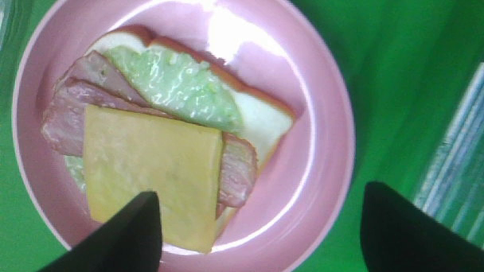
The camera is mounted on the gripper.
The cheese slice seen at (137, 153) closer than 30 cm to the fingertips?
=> Yes
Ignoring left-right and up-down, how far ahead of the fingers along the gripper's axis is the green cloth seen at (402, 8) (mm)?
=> Approx. 137 mm
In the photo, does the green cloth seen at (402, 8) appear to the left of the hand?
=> No
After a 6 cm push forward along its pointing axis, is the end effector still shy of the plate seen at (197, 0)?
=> Yes
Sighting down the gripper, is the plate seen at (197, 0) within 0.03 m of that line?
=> No
